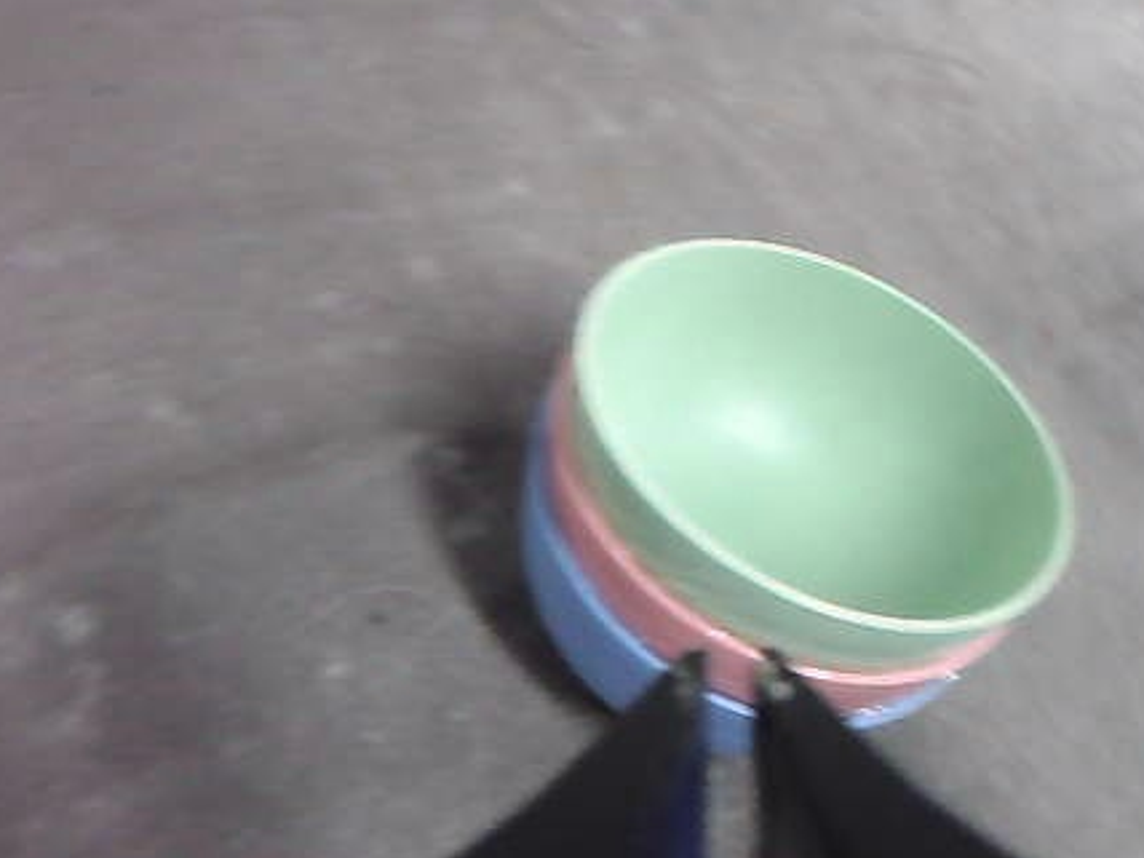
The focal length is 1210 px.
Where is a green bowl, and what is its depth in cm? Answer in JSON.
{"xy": [811, 431], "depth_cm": 42.6}
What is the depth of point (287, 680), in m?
0.353
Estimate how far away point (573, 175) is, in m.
0.551
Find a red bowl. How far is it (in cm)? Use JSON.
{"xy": [634, 589], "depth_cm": 30.6}
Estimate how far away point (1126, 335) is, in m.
0.649
